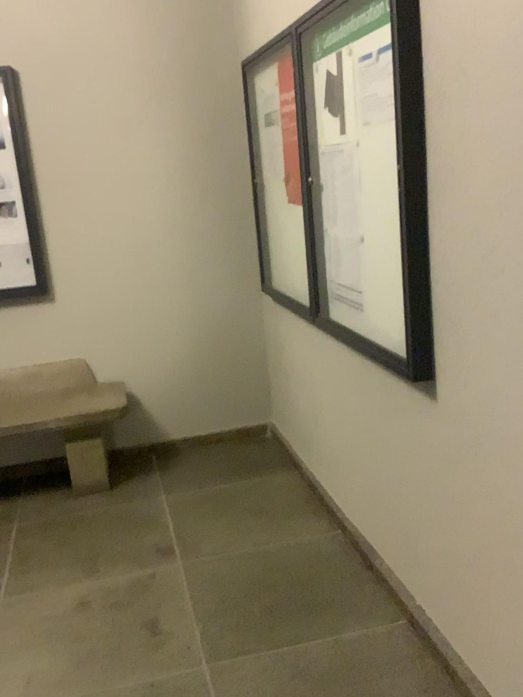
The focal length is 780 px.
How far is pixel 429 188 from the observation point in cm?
203

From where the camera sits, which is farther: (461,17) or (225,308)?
(225,308)

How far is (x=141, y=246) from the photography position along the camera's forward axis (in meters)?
4.12

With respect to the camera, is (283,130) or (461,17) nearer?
(461,17)

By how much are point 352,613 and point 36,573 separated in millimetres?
1296

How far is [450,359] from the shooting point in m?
2.05

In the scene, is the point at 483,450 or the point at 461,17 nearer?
the point at 461,17

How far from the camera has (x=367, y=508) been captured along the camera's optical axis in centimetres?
293

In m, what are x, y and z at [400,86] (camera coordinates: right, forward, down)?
(0.36, 2.02, -0.68)

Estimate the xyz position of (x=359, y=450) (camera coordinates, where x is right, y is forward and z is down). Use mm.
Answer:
(367, 2916, 380)

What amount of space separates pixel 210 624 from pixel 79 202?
2.30 meters

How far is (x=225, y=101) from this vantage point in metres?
4.06

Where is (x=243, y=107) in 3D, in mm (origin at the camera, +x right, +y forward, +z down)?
(-90, 3859, -1202)

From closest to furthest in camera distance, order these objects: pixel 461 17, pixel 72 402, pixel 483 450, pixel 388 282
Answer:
1. pixel 461 17
2. pixel 483 450
3. pixel 388 282
4. pixel 72 402

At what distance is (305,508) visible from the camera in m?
3.51

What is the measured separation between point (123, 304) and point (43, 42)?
1370 mm

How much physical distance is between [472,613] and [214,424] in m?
2.47

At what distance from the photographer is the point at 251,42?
3.57 m

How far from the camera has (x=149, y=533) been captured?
11.1ft

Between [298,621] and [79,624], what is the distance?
764 mm

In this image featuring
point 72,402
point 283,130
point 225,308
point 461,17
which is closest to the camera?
point 461,17

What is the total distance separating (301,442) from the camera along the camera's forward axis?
12.4ft

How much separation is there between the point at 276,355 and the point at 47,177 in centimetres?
150
